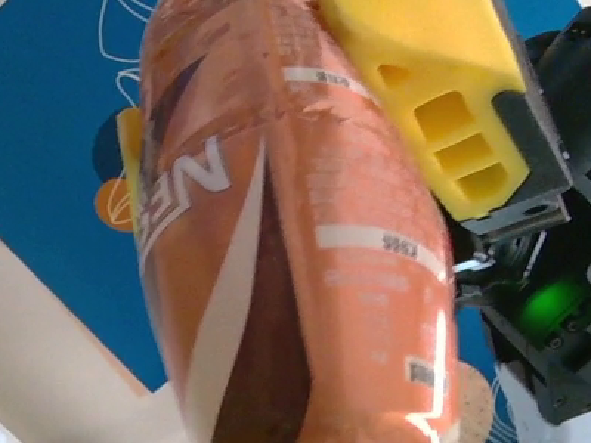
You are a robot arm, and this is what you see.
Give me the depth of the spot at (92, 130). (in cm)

I'd say 60.1 cm.

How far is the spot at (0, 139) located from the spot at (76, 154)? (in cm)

Roughly 8.1 cm in a straight line.

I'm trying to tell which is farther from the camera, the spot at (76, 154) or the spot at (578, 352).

That's the spot at (76, 154).

